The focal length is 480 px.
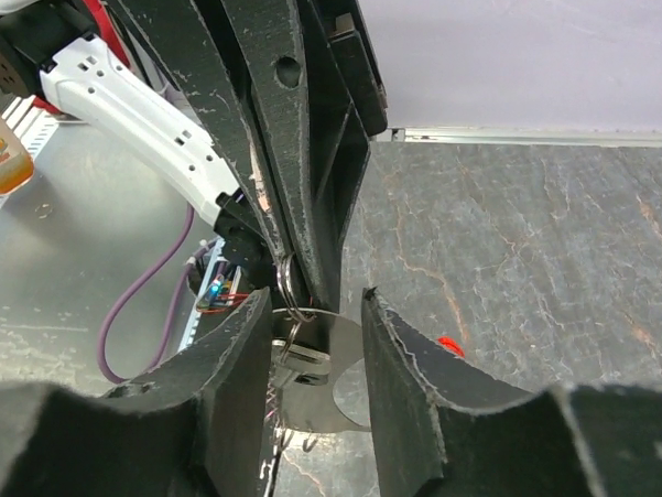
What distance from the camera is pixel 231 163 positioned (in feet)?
0.502

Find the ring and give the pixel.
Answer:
(290, 291)

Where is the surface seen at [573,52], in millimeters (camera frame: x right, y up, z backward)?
(306, 248, -603)

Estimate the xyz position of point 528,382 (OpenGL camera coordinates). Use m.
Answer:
(0.185, -0.126, -0.450)

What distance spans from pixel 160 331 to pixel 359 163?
1.314ft

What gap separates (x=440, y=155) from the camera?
632mm

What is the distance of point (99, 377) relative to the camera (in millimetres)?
494

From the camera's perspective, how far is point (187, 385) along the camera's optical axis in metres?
0.076

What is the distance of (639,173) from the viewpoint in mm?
581

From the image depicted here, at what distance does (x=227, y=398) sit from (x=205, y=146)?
1.256 ft

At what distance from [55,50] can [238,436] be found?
0.441 metres

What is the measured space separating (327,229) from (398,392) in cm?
10.1

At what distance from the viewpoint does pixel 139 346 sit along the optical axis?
509 mm

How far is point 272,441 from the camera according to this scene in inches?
17.09

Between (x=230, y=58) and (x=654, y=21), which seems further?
(x=654, y=21)

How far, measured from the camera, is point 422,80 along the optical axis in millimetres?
671

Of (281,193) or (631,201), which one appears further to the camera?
(631,201)

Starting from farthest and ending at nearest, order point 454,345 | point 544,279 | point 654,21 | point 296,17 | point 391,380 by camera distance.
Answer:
point 654,21, point 544,279, point 454,345, point 296,17, point 391,380
